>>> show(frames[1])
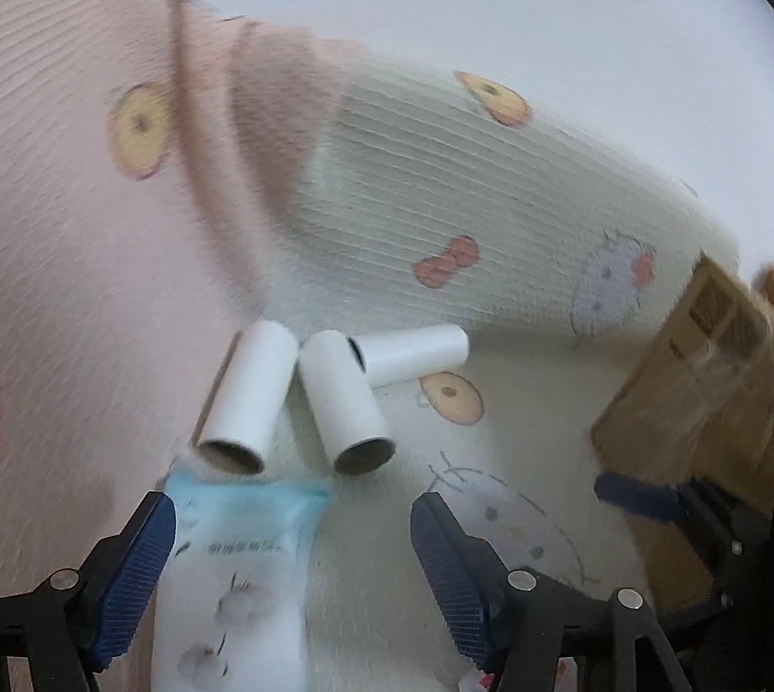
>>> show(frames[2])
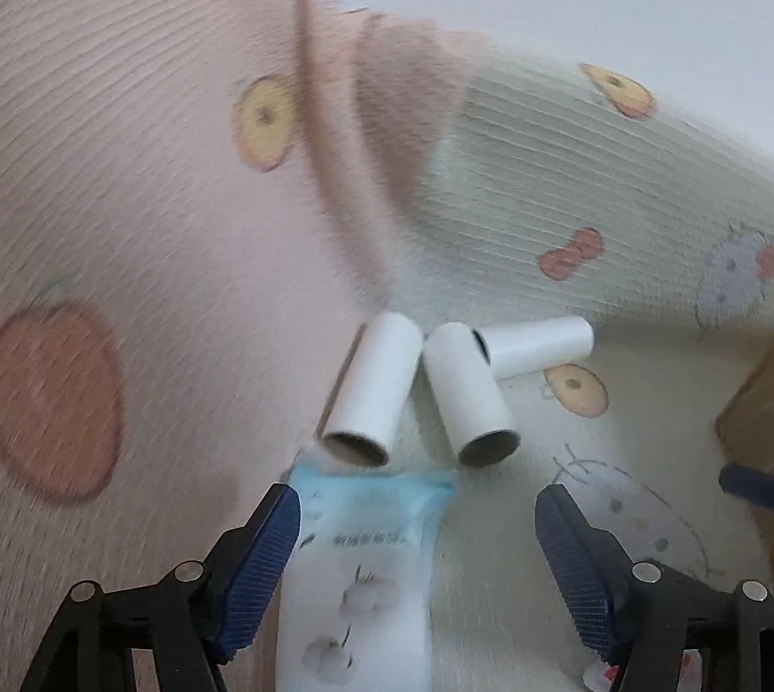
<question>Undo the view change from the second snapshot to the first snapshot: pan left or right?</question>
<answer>left</answer>
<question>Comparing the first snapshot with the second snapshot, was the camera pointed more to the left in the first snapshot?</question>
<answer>no</answer>
